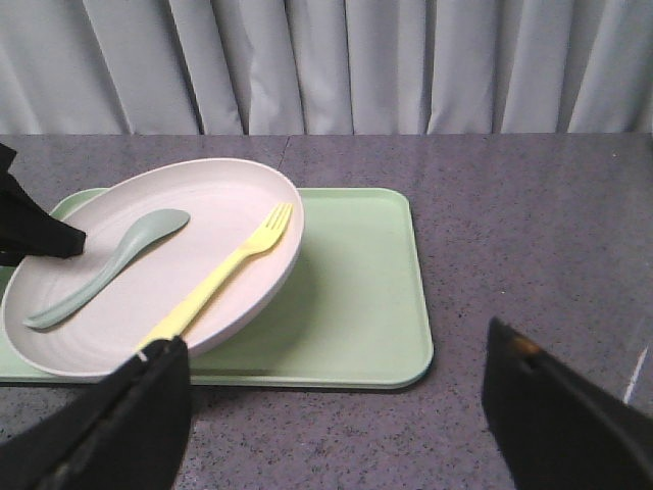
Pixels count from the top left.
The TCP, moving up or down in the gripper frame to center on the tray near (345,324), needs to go 136 millimeters down.
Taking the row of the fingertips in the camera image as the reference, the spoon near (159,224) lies above it.
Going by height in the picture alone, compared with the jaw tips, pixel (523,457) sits lower.
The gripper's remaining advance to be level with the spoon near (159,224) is 318 millimeters.
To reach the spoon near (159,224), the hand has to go left.
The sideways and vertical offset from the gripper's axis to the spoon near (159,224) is 149 millimeters to the left and 77 millimeters down.
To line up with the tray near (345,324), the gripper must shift right.
